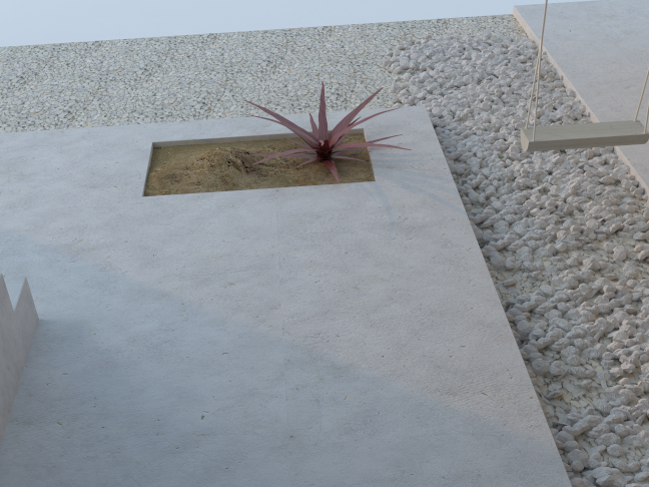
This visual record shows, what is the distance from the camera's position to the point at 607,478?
8.11 ft

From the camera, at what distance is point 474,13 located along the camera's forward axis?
818 cm

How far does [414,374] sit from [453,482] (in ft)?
1.58

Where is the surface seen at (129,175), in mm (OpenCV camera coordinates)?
(-880, -300, 4071)

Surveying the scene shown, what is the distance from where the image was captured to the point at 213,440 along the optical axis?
2573 mm

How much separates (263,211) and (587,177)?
1.46 metres

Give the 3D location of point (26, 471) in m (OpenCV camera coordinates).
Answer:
(-0.87, 0.66, 2.49)

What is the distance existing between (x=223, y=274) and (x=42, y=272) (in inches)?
27.9

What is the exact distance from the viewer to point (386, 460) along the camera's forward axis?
2.48 meters

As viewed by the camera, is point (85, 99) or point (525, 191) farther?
point (85, 99)

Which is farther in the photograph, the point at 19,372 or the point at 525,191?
the point at 525,191

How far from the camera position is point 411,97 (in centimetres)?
490

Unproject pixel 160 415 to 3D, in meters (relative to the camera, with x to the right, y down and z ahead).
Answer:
(-0.51, 0.53, 2.68)

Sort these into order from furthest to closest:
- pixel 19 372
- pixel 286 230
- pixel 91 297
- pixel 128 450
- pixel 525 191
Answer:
pixel 525 191, pixel 286 230, pixel 91 297, pixel 19 372, pixel 128 450

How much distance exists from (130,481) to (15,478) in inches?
13.4

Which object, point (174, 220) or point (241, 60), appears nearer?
point (174, 220)

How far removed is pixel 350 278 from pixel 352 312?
0.22 m

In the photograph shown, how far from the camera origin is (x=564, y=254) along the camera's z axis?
11.8ft

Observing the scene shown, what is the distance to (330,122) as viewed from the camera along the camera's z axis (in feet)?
14.7

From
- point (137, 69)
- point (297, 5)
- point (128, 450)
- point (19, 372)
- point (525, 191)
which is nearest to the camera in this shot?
point (128, 450)

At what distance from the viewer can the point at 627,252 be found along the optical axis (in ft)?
11.6

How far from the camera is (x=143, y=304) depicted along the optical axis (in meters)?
3.20

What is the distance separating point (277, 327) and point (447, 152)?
5.46 feet
